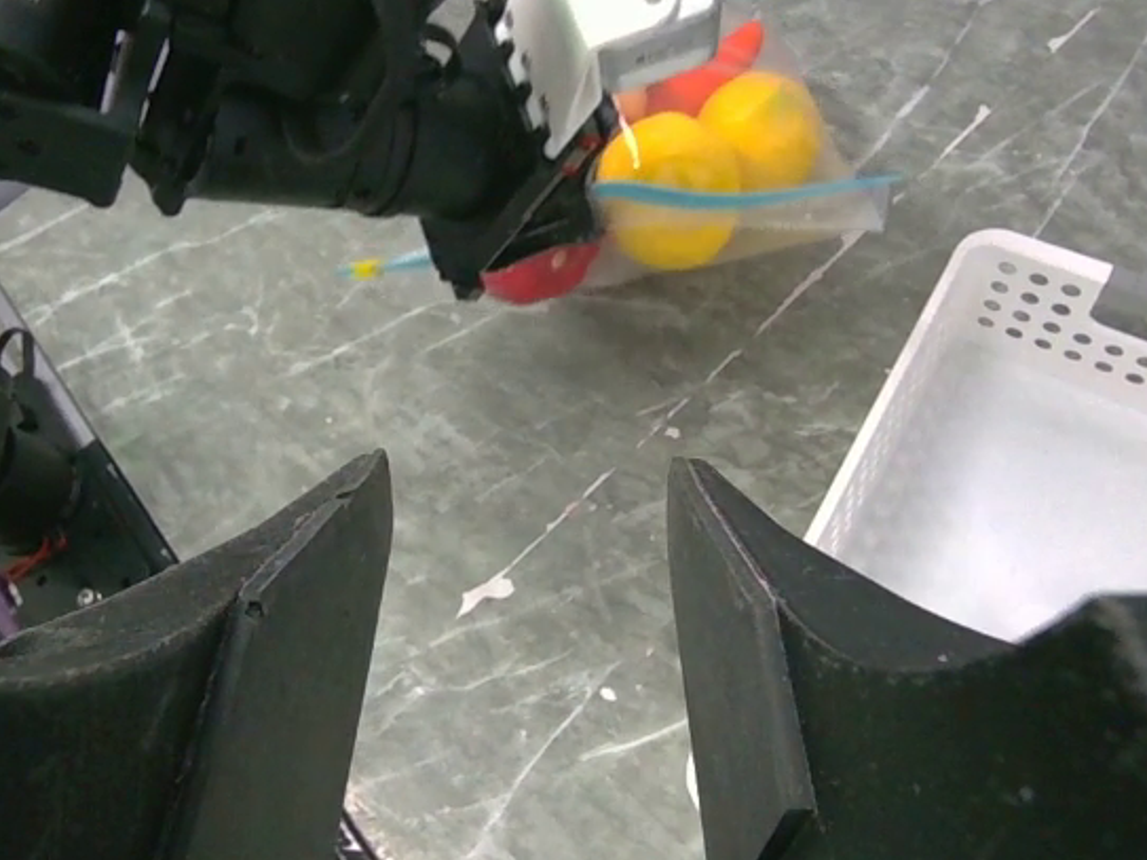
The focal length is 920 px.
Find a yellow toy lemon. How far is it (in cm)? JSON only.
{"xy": [763, 117], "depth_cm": 46.0}
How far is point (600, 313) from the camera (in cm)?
55.6
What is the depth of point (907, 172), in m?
0.56
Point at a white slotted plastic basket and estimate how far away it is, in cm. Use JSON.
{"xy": [1124, 440], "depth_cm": 45.8}
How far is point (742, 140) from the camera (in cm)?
45.7
